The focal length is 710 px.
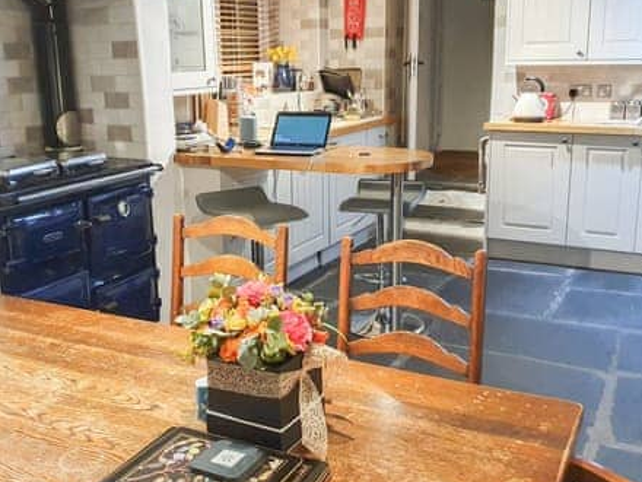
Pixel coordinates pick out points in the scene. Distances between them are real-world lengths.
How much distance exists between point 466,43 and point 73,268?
233 inches

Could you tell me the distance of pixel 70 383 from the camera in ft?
5.20

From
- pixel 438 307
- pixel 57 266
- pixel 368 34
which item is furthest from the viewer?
pixel 368 34

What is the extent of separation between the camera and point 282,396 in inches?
49.2

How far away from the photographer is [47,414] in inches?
57.0

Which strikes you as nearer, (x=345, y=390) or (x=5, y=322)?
(x=345, y=390)

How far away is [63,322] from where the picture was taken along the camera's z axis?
1.96 metres

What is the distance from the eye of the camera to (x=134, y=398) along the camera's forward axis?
1.52 meters

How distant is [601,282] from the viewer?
4546 millimetres

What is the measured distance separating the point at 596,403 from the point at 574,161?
6.83 feet

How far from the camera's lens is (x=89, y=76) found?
354 centimetres

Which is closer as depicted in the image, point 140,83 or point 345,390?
point 345,390

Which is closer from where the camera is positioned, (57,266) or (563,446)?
(563,446)

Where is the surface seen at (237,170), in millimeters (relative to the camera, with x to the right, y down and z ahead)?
(-455, -384, 3806)

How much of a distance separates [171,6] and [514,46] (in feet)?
7.95

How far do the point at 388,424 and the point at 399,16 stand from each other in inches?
204

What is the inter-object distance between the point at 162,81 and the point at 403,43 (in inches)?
126

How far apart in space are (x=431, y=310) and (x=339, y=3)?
449 cm

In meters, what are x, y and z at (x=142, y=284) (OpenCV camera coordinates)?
(-0.88, 0.21, 3.48)

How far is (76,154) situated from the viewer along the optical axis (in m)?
3.40

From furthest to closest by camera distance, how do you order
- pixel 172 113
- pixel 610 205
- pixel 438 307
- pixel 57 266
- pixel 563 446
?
pixel 610 205
pixel 172 113
pixel 57 266
pixel 438 307
pixel 563 446

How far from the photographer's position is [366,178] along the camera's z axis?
4.40 m

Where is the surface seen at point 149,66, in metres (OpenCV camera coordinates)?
(-0.84, -0.86, 3.42)
